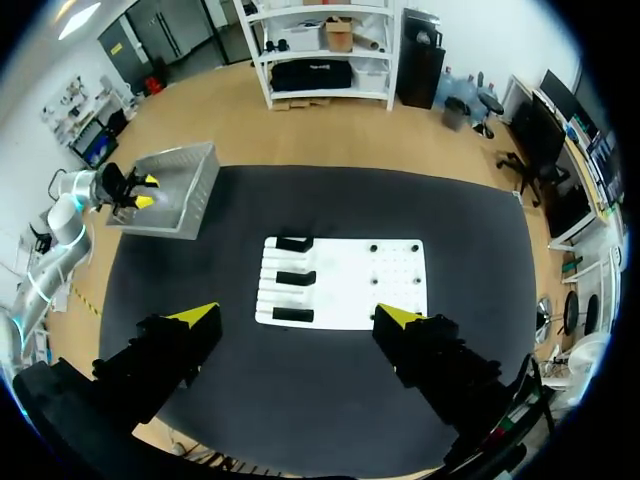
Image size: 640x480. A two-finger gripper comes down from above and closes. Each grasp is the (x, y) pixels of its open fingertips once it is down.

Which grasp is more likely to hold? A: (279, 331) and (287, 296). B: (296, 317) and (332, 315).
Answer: A

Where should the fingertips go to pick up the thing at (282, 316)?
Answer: [[294, 326], [296, 303]]

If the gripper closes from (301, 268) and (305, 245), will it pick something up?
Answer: No

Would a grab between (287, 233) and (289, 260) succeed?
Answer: Yes

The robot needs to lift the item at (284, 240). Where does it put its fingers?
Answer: [[295, 258], [297, 237]]

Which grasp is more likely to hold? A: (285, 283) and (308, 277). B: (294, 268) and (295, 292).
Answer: B

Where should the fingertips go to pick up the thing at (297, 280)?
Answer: [[296, 292], [298, 269]]

